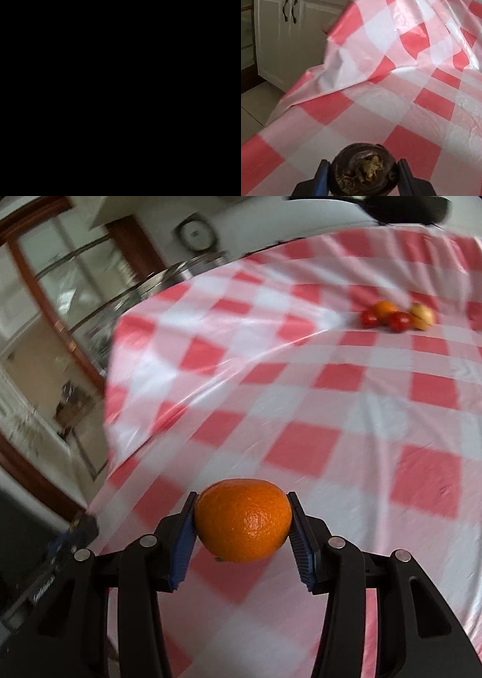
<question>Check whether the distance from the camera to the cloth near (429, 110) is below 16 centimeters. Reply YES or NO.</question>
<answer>NO</answer>
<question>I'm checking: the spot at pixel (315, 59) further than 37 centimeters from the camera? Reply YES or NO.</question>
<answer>YES</answer>
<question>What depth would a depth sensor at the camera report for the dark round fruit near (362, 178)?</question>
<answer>10.3 centimeters</answer>
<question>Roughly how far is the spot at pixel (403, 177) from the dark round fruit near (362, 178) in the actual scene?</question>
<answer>2.3 centimeters</answer>
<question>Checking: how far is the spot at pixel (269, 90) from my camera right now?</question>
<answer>135.2 centimeters</answer>
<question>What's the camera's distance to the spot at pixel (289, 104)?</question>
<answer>21.1 centimeters</answer>
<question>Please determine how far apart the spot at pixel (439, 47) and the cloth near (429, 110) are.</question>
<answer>17.3 centimeters</answer>
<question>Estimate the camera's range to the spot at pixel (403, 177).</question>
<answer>10.0 centimeters</answer>
